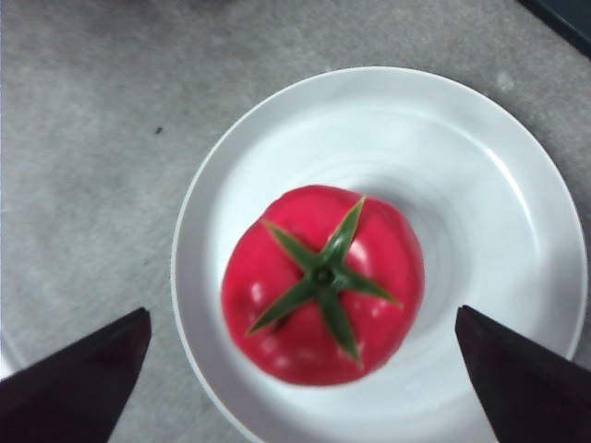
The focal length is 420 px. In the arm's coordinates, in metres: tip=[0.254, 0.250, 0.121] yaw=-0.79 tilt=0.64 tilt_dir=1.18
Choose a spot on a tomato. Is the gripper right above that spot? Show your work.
Tomato: at (323, 284)
Spot straight below the gripper: (321, 318)
Gap right in the image ~ 0.001 m
Gap up in the image ~ 0.012 m
Image right, in the arm's axes = (cos(yaw), sin(yaw)) = (cos(-0.79), sin(-0.79)) = (0.704, -0.710)
Image up, in the arm's axes = (-sin(yaw), cos(yaw)) = (0.710, 0.704)
Move = gap right * image right + gap up * image up = 0.001 * (0.704, -0.710) + 0.012 * (0.710, 0.704) = (0.009, 0.008) m
Goal = tip + move = (0.254, 0.250) + (0.009, 0.008) = (0.263, 0.258) m
Distance to move = sqrt(0.009**2 + 0.008**2) = 0.012 m
Lined up (within 0.02 m)? 0.012 < 0.02, so yes
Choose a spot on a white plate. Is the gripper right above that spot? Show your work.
White plate: at (463, 166)
Spot straight below the gripper: (321, 318)
Gap right in the image ~ 0.055 m
Gap up in the image ~ 0.071 m
Image right, in the arm's axes = (cos(yaw), sin(yaw)) = (cos(-0.79), sin(-0.79)) = (0.704, -0.710)
Image up, in the arm's axes = (-sin(yaw), cos(yaw)) = (0.710, 0.704)
Move = gap right * image right + gap up * image up = 0.055 * (0.704, -0.710) + 0.071 * (0.710, 0.704) = (0.089, 0.011) m
Goal = tip + move = (0.254, 0.250) + (0.089, 0.011) = (0.343, 0.261) m
Distance to move = sqrt(0.089**2 + 0.011**2) = 0.090 m
Lined up (within 0.02 m)? 0.090 >= 0.02, so no
